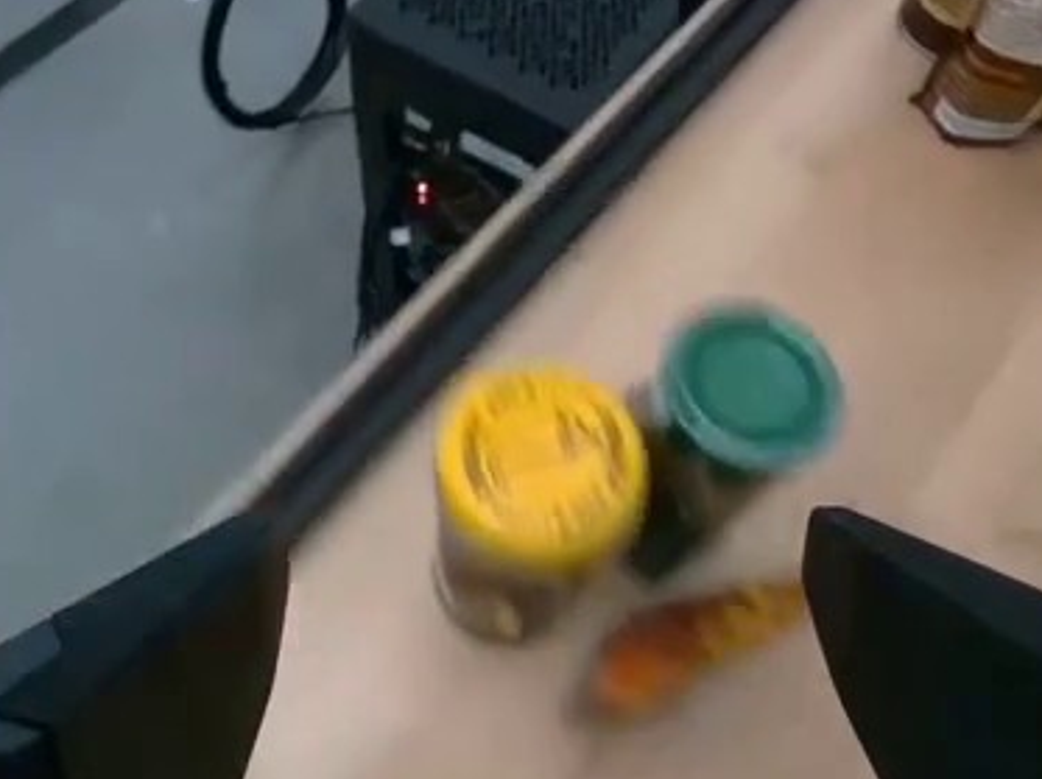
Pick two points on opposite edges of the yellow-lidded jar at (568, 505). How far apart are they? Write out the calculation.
True size ≈ 4.6 cm
Endpoints: (442, 505), (643, 505)
Size in pixels = 643 - 442 = 201 px
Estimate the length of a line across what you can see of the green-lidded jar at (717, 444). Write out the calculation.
True size ≈ 3.6 cm
Endpoints: (659, 373), (754, 490)
Size in pixels = √((754 - 659)² + (490 - 373)²) = 151 px
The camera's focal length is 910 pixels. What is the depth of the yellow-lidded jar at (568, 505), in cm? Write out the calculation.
Depth = focal length × true size / size in pixels = 910 × 4.6 / 201 = 20.8 cm
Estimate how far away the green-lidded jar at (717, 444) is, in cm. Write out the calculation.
Depth = focal length × true size / size in pixels = 910 × 3.6 / 151 = 21.7 cm
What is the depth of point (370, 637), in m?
0.29
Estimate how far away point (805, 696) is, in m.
0.29
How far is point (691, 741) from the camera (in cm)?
28.5
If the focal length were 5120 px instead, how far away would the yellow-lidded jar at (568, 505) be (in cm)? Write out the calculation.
Depth = focal length × true size / size in pixels = 5120 × 4.6 / 201 = 117.2 cm
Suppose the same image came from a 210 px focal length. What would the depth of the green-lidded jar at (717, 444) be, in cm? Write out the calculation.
Depth = focal length × true size / size in pixels = 210 × 3.6 / 151 = 5.0 cm
